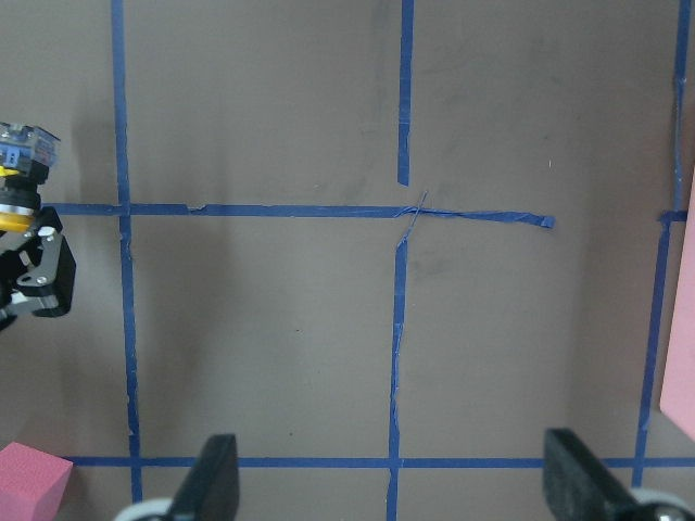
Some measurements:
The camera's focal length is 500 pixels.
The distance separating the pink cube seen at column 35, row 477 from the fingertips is 41.8 cm.
